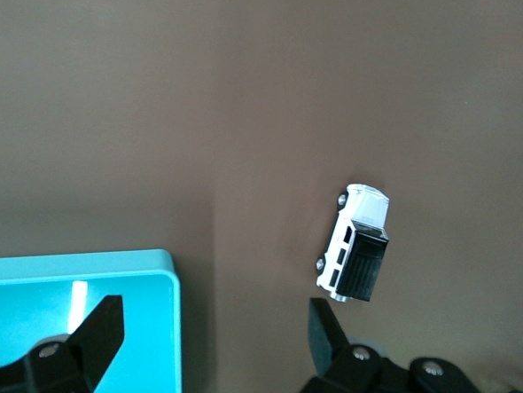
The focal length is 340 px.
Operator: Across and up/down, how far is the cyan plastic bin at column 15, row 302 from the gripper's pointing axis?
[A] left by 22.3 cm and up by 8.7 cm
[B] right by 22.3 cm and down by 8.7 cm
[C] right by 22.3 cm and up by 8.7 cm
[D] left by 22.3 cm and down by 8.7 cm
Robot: D
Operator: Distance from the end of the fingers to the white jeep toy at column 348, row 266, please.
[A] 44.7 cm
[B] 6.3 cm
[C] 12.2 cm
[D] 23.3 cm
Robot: D
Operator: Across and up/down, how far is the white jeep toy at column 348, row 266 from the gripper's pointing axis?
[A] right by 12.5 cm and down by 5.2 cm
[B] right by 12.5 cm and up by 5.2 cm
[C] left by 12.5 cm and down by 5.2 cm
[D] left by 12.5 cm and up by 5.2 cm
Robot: A
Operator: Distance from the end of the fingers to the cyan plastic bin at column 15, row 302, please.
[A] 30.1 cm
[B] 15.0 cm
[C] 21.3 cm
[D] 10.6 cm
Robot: A
